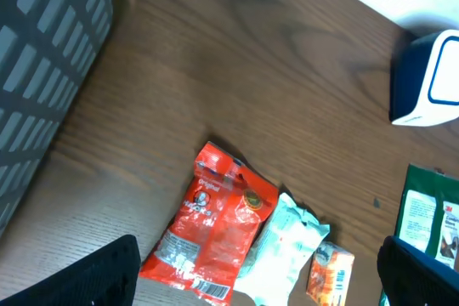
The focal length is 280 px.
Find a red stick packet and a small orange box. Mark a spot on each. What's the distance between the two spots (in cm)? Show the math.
Red stick packet: at (195, 262), depth ≈ 29.7 cm
Small orange box: at (333, 258), depth ≈ 33.4 cm
Offset across the image ≈ 15.9 cm
Depth offset = 33.4 - 29.7 = 3.7 cm
Distance = √(offset across the image² + depth offset²) = √(15.9² + 3.7²) = 16.3 cm
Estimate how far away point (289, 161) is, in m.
0.369
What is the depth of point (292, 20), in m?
0.373
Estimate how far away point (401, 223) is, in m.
0.419
